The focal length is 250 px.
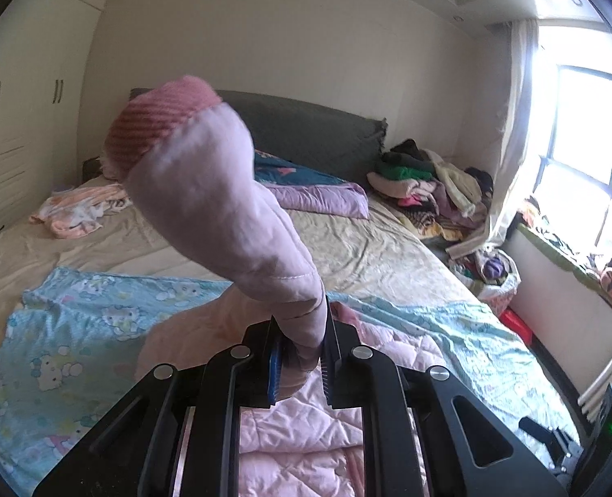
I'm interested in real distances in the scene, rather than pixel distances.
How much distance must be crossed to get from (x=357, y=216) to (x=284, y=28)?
69.54 inches

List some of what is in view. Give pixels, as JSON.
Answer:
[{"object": "peach garment", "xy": [77, 213]}]

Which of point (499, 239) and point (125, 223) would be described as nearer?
point (125, 223)

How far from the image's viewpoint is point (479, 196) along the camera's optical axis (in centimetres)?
160.8

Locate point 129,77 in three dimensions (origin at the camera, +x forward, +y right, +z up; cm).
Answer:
(139.8, -154.6, 150.1)

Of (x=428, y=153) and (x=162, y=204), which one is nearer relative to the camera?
(x=162, y=204)

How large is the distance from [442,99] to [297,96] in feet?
4.970

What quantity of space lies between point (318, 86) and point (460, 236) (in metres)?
1.665

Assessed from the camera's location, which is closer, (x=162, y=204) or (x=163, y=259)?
(x=162, y=204)

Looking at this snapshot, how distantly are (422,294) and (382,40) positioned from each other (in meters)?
2.282

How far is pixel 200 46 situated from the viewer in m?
1.444

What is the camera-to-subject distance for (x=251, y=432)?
243 millimetres

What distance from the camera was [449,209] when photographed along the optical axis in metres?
1.582

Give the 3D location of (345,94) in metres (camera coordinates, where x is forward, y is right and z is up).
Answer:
(1.861, 0.345, 1.326)

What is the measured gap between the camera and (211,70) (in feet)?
5.170

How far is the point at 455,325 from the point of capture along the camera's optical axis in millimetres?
601

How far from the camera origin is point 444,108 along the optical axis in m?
2.004

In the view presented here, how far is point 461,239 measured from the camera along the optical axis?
1.631 m
